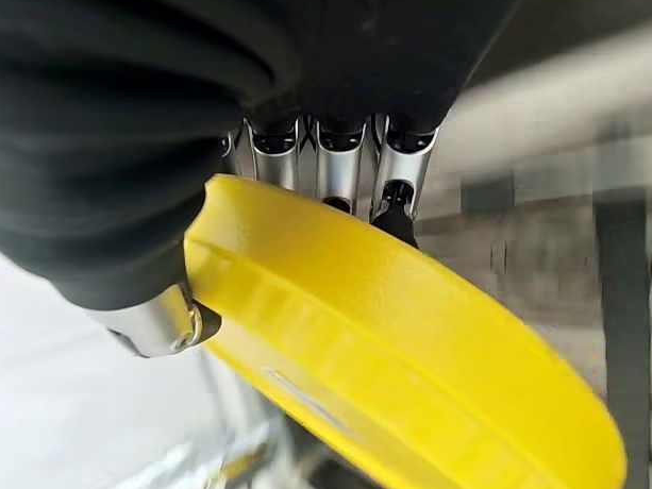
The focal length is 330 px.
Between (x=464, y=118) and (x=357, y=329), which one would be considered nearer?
(x=357, y=329)

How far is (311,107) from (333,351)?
0.205ft

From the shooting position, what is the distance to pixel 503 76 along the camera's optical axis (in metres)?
0.138

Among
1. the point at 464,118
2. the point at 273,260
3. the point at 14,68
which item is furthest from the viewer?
the point at 464,118

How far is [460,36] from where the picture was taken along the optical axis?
6.5 centimetres

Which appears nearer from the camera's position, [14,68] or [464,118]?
[14,68]

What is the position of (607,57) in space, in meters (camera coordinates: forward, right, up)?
(0.114, 0.090, 0.060)

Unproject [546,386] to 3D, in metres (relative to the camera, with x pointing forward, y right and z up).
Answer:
(0.082, 0.052, -0.034)

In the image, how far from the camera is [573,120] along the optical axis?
131mm

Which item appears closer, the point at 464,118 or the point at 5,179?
the point at 5,179

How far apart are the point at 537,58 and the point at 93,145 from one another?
0.145m

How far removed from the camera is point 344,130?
0.372ft

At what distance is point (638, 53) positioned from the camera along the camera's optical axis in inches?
4.25

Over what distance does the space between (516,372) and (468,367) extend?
0.041 ft

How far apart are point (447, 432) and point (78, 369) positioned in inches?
13.64

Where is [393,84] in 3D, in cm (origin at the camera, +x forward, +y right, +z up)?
(8.1, 1.5, 3.7)

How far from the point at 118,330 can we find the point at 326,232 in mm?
56

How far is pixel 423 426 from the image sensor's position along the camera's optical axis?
0.259ft

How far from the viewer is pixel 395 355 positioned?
7.7 centimetres

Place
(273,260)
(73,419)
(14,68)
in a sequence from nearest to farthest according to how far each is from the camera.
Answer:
(14,68)
(273,260)
(73,419)

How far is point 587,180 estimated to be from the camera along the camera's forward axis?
0.140 metres

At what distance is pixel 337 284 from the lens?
0.268ft

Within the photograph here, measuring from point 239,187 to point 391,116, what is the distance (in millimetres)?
49
